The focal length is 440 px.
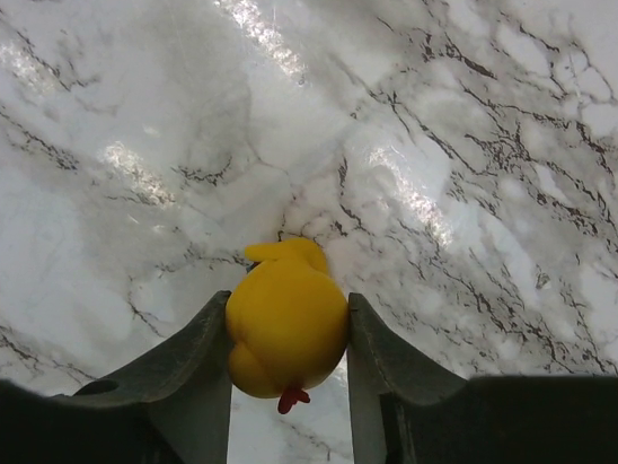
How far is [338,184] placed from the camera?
164 mm

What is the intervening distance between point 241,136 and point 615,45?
0.445 feet

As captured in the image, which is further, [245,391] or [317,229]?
[317,229]

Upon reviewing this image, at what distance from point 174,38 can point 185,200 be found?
0.06 m

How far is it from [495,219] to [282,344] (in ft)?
0.33

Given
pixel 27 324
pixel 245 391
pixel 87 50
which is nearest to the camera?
pixel 245 391

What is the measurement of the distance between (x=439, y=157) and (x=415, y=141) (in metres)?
0.01

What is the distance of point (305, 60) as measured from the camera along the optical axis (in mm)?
153

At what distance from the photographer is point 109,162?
0.16m

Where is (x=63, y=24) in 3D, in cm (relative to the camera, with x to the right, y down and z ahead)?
(-8.2, -6.9, 14.8)

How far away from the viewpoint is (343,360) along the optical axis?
0.18m

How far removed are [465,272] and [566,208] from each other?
0.05 m

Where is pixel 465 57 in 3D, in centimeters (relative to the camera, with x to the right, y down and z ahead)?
(5.5, -6.1, 15.5)

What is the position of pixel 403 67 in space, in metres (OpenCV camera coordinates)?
(0.033, -0.057, 0.155)

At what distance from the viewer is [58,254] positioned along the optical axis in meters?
0.17

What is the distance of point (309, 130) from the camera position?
0.521 ft

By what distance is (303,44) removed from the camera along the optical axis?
5.99 inches

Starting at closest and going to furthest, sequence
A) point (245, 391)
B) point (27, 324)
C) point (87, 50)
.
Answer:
point (245, 391), point (87, 50), point (27, 324)

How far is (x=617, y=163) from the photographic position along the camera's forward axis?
6.52 inches

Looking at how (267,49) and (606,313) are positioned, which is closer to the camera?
(267,49)

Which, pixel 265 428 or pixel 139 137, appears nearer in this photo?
pixel 139 137

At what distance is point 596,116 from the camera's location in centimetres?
16.1

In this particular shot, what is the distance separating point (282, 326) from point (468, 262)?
9.1 cm
